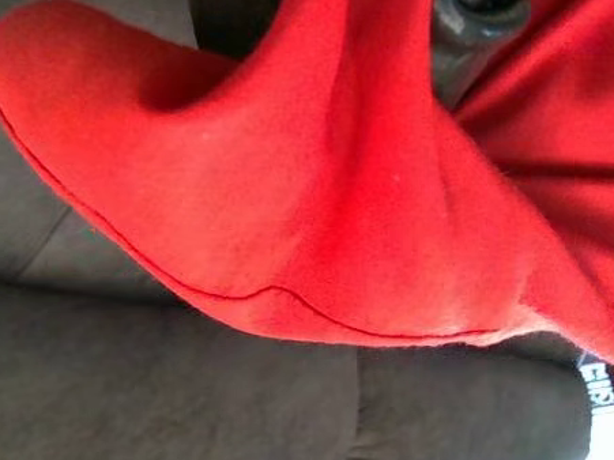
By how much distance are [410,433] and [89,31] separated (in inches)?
31.34

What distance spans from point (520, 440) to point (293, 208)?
0.991 m

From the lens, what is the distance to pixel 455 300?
3.20 inches

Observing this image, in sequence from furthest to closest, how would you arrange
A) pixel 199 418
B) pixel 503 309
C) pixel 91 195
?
1. pixel 199 418
2. pixel 503 309
3. pixel 91 195

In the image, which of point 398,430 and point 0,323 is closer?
point 0,323

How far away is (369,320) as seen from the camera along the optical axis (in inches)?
3.11

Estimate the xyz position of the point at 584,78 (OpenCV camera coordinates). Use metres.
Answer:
(0.054, -0.029, 0.101)

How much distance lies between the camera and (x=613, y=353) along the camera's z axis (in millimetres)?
110

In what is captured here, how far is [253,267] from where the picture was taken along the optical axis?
0.073m

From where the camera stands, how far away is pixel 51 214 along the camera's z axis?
1.504 ft

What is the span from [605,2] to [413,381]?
75.5 cm

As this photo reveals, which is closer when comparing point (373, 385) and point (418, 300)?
point (418, 300)

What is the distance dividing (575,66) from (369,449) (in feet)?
2.376

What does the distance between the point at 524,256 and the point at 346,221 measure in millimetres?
35

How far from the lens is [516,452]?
3.003ft

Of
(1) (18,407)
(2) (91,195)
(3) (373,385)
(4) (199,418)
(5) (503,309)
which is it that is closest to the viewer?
(2) (91,195)

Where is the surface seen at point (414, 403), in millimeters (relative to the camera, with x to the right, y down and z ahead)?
(156, 250, 786)

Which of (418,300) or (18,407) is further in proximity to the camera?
(18,407)

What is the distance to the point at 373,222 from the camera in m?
0.070

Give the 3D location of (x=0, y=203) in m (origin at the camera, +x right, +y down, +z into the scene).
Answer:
(-0.245, -0.021, 0.431)

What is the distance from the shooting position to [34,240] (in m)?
0.455

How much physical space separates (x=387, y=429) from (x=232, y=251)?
0.747m

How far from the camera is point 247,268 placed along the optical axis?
0.073 meters
